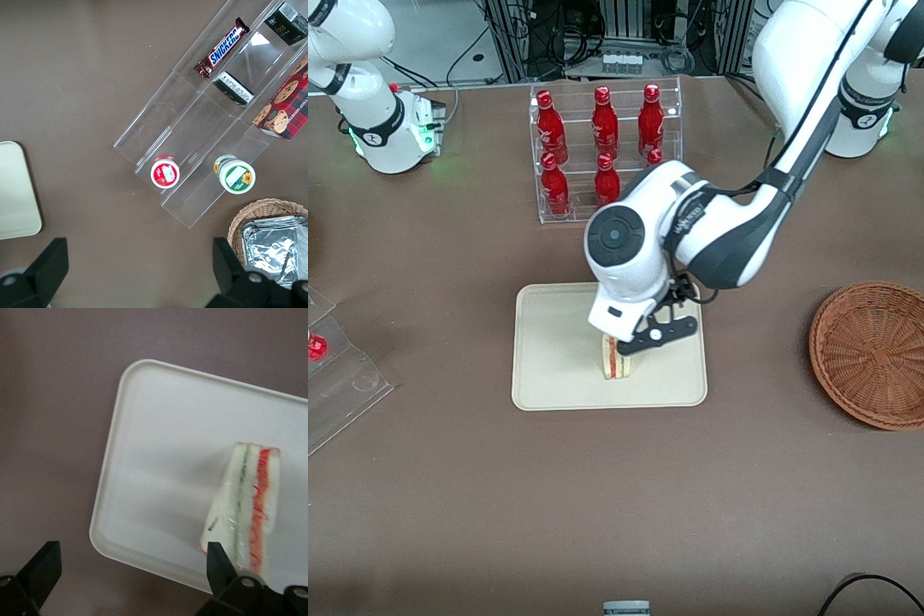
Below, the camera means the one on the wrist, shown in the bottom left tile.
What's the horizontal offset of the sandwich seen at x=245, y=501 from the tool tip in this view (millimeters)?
Right: 99 mm.
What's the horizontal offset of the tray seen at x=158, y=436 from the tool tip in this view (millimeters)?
Right: 18 mm.
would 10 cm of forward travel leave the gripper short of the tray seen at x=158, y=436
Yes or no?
Yes.
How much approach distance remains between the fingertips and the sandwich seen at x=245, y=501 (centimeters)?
About 7.5 cm.
